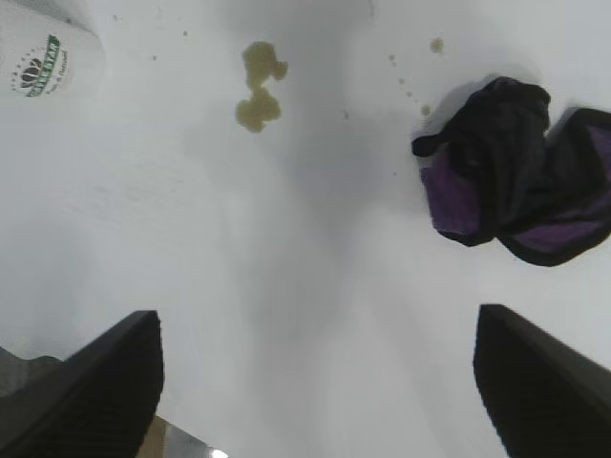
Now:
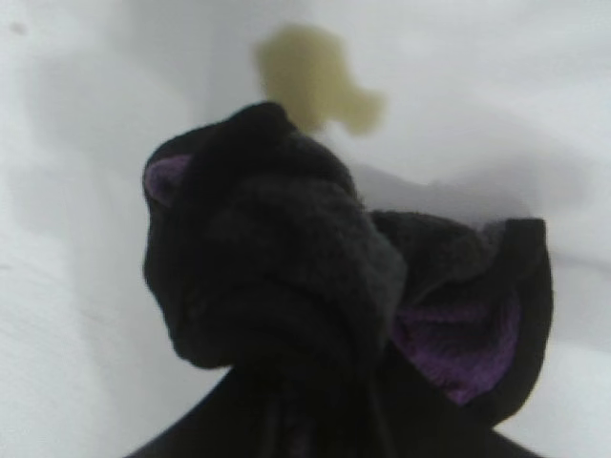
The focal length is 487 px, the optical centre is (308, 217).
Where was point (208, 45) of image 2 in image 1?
[223, 54]
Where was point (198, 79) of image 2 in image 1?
[220, 68]
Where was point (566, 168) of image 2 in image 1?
[348, 81]
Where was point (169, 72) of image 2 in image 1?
[209, 67]
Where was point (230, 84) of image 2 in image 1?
[232, 68]
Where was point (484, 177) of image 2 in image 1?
[323, 90]
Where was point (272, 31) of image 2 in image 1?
[246, 45]
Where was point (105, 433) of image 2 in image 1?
[183, 242]
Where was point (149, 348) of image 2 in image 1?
[203, 194]
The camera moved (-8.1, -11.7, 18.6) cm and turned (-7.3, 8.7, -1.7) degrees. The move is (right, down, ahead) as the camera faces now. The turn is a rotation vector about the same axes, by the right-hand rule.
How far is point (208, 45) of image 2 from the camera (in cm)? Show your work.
In image 1: (223, 54)
Lens distortion: small
Without the rotation = (223, 54) rotated by (7.3, -8.7, 1.7) degrees = (143, -31)
Shift in y = -31 - 45 = -76 px
Pixels from centre = -31 - 217 = -248 px
Depth = (focal length * move down - pixels from centre * move ahead) / shift = (487 * (-11.7) - (-248) * 18.6) / (-76) = (-5697.9 - (-4612.8)) / (-76) = -1085.1 / (-76) = 14.3 cm
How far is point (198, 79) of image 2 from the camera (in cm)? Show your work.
In image 1: (220, 68)
Lens distortion: small
Without the rotation = (220, 68) rotated by (7.3, -8.7, 1.7) degrees = (140, -15)
Shift in y = -15 - 79 = -94 px
Pixels from centre = -15 - 217 = -232 px
Depth = (focal length * move down - pixels from centre * move ahead) / shift = (487 * (-11.7) - (-232) * 18.6) / (-94) = (-5697.9 - (-4315.2)) / (-94) = -1382.7 / (-94) = 14.7 cm
